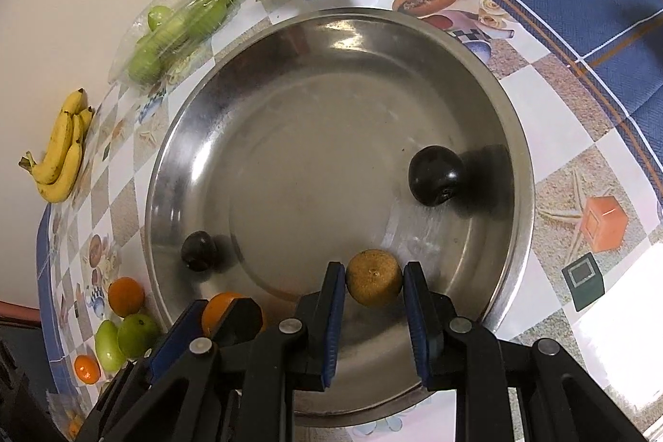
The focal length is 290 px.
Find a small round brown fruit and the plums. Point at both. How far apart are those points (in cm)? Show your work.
Small round brown fruit: pixel (374, 278), depth ≈ 12.1 cm
Plums: pixel (198, 250), depth ≈ 15.9 cm
Gap across the image ≈ 10.9 cm
Depth gap = 15.9 - 12.1 = 3.8 cm
Straight-line distance = √(gap across the image² + depth gap²) = √(10.9² + 3.8²) = 11.5 cm
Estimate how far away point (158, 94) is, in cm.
25.0
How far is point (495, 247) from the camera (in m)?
0.114
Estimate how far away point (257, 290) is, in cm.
16.2
